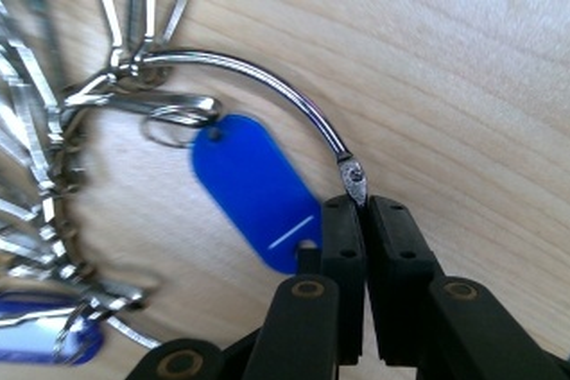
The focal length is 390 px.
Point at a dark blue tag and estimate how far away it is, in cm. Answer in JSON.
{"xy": [246, 174], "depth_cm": 10.4}
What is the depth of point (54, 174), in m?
0.102
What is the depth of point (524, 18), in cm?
9.4
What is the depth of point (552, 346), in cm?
12.9
